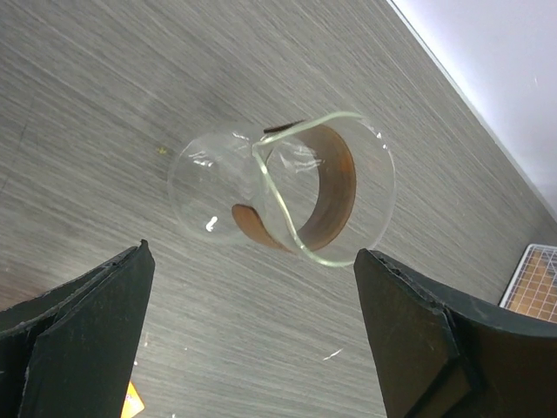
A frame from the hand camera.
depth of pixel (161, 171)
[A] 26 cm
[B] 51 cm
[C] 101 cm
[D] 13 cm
[A] 26 cm
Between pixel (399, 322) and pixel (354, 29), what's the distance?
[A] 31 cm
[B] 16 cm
[A] 31 cm
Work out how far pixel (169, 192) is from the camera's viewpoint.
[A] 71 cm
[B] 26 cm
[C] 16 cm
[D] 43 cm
[B] 26 cm
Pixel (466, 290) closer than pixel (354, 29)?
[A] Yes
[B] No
[B] No
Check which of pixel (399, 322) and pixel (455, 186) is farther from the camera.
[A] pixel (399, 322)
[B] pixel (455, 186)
[B] pixel (455, 186)
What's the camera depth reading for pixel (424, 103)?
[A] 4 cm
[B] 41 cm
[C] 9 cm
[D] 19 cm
[B] 41 cm
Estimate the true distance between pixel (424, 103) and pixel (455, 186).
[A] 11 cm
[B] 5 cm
[A] 11 cm
